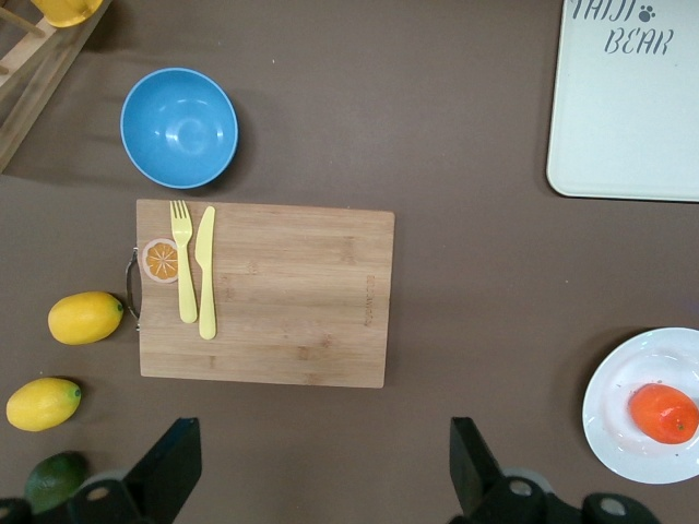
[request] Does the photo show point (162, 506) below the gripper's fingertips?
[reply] yes
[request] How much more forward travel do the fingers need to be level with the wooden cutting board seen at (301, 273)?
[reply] 38.6 centimeters
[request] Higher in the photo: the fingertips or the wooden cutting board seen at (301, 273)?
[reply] the wooden cutting board seen at (301, 273)
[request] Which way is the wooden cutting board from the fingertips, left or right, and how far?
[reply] left: 5.6 centimeters
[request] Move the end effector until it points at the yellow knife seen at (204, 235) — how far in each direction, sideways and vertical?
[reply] left: 17.9 centimeters, then up: 6.9 centimeters
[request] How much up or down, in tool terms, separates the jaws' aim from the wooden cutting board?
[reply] up: 2.0 centimeters
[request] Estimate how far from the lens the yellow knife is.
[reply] 53.7 centimeters
